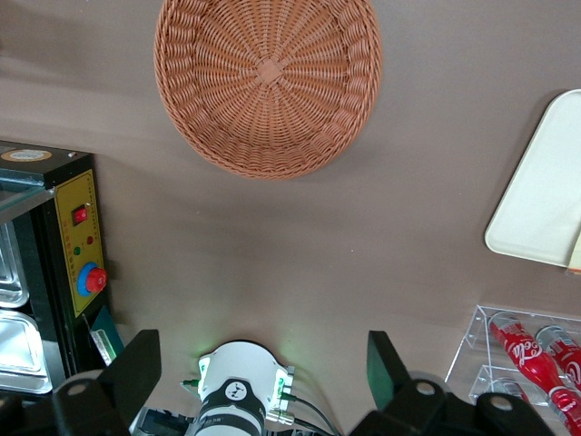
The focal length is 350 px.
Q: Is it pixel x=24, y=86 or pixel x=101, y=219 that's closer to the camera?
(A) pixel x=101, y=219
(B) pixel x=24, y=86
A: B
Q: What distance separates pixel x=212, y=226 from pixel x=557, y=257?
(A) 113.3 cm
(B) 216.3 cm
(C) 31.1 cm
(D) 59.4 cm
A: D
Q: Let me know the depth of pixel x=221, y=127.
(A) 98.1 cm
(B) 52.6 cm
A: B
